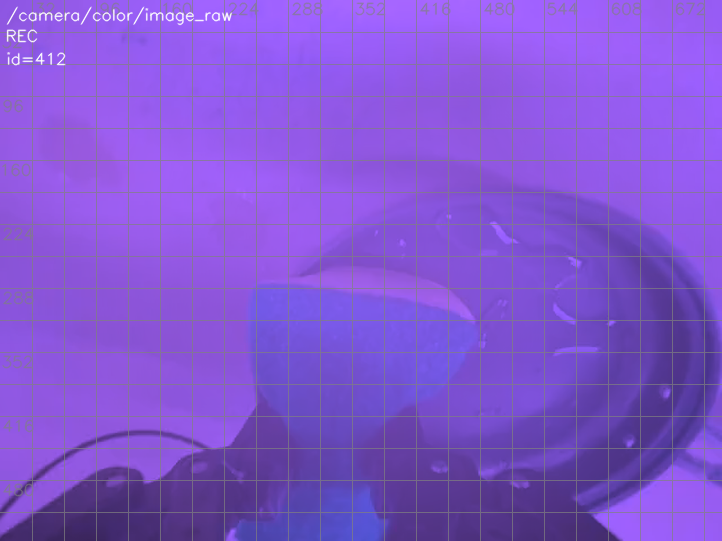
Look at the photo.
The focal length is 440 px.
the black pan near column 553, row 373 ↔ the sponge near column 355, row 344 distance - 4.1 inches
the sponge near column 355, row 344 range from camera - 4.7 inches
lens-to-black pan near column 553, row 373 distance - 7.2 inches
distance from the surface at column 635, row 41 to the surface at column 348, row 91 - 3.4 inches
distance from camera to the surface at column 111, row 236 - 6.5 inches
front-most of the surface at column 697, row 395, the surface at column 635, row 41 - The surface at column 635, row 41
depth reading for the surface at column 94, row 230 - 6.5 inches
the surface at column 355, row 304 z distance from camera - 4.7 inches
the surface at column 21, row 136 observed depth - 5.9 inches
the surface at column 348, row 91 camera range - 5.4 inches
